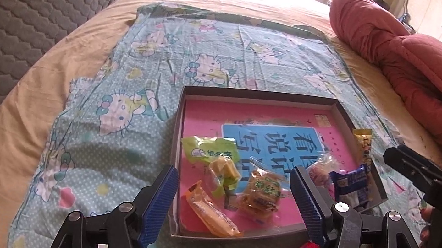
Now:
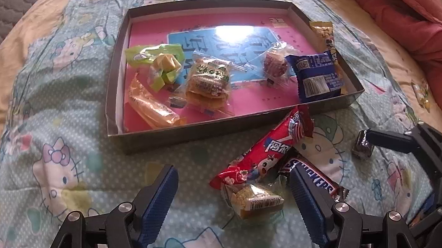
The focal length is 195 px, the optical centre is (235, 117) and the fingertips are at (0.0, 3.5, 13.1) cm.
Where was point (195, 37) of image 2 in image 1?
[249, 133]
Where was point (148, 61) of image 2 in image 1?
[206, 160]
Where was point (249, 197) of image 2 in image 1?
out of view
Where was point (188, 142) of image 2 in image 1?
[237, 243]
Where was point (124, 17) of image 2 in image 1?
[179, 93]
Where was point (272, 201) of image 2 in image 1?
out of view
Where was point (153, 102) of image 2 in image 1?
[213, 209]
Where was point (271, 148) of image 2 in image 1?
out of view
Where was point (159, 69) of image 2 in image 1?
[220, 176]
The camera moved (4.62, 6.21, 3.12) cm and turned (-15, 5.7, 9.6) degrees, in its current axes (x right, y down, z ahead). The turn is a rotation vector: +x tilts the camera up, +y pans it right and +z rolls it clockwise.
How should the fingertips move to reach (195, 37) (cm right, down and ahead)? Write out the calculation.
Match in image 1: (249, 133)
Lens distortion: too large to triangulate
Depth ≈ 25.9 cm
Right of the camera ≈ -5.8 cm
Down from the camera ≈ -11.6 cm
Offset = (right, down, depth) - fingertips = (-5.8, -11.6, 25.9) - (0.0, 3.5, 13.1) = (-5.8, -15.1, 12.8) cm
Between the fingers? no
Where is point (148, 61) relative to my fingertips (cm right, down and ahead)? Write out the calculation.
Match in image 1: (206, 160)
Lens distortion: too large to triangulate
Depth ≈ 20.1 cm
Right of the camera ≈ -10.1 cm
Down from the camera ≈ -6.4 cm
Offset = (right, down, depth) - fingertips = (-10.1, -6.4, 20.1) - (0.0, 3.5, 13.1) = (-10.1, -9.9, 7.0) cm
Between the fingers? no
